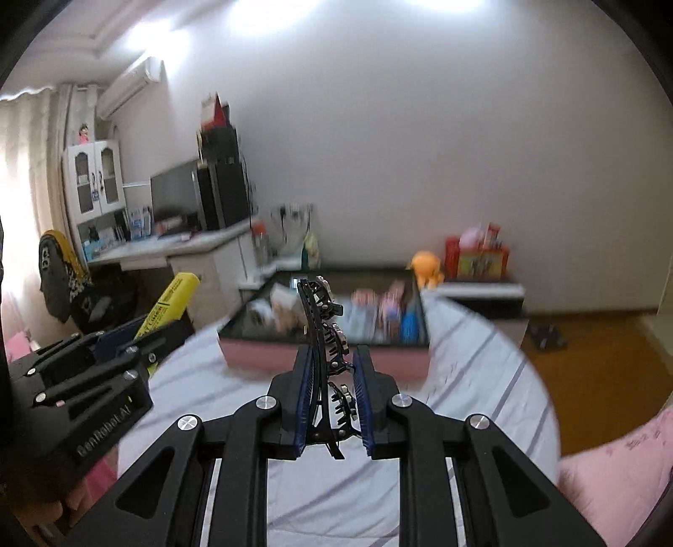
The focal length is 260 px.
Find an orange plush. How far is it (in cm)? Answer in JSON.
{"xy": [426, 264], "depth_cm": 114.2}
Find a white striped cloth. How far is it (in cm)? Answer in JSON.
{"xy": [326, 500], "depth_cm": 16.8}
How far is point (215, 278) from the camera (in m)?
1.14
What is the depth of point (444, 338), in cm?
35.2
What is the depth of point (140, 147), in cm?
147.5
